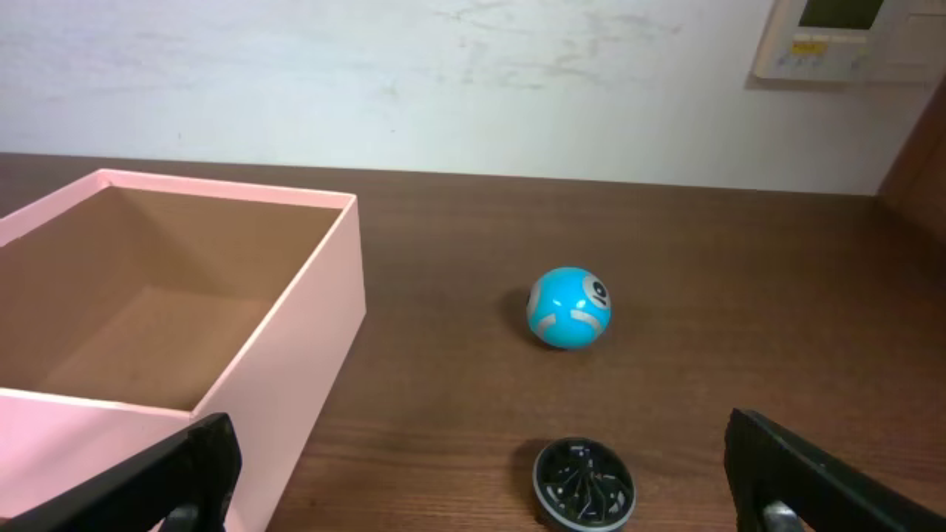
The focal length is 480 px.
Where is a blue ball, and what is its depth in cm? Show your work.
Location: (569, 297)
Edges: (526, 308), (609, 308)
Size in the image = 609 - 526 = 83 px
Actual size ≈ 5.7 cm
Depth = focal length × actual size / size in the image = 480 × 5.7 / 83 = 33.0 cm
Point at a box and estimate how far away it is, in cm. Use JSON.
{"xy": [182, 281], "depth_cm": 38.5}
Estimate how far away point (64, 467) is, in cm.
18.7
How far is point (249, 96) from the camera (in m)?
0.567
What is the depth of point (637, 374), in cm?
34.0
